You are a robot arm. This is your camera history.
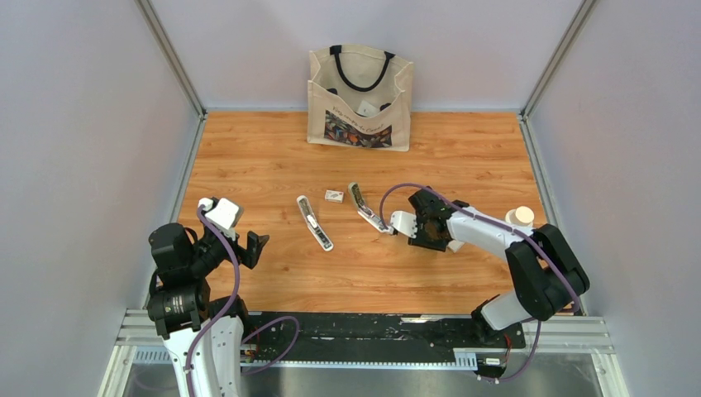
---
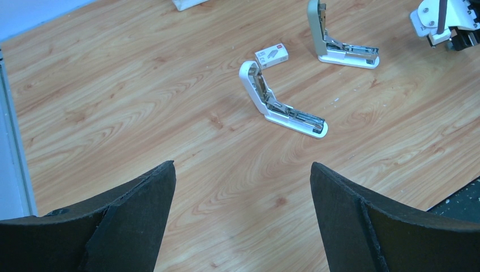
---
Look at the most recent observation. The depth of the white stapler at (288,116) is 388 millimeters.
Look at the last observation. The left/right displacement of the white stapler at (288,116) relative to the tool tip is 71 millimeters to the right.
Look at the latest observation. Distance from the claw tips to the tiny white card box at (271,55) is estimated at 342 millimeters.
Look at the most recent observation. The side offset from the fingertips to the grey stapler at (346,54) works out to 178 millimeters to the right.
